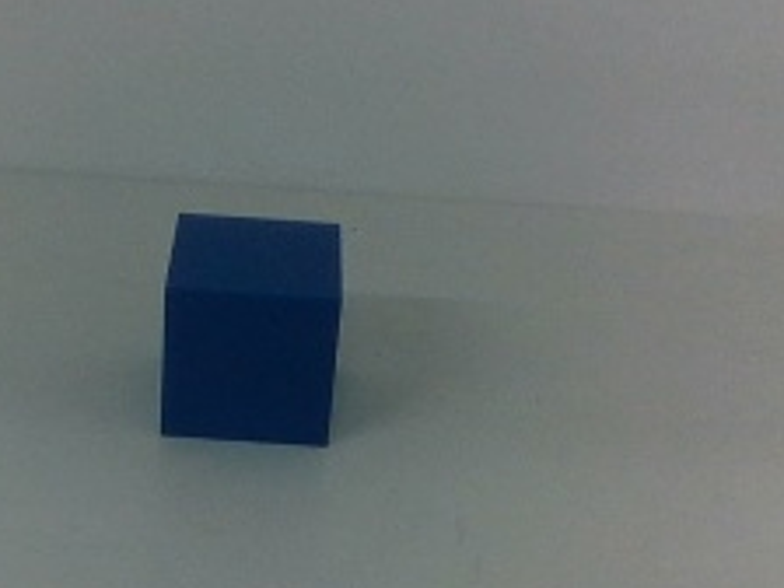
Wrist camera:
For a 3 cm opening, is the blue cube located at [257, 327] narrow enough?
No
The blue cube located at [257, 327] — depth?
About 45.6 cm.
